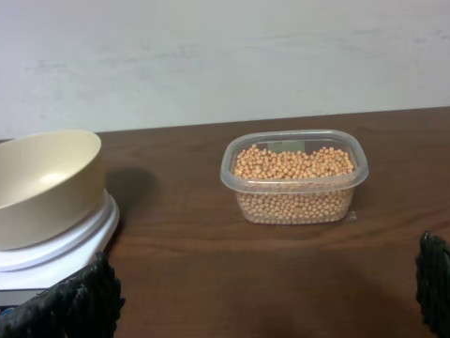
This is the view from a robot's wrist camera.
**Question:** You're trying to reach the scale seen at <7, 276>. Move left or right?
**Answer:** Left

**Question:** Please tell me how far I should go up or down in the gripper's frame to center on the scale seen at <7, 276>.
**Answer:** 14.7 centimetres down

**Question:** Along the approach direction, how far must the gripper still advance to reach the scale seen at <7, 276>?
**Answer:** Around 15.0 centimetres

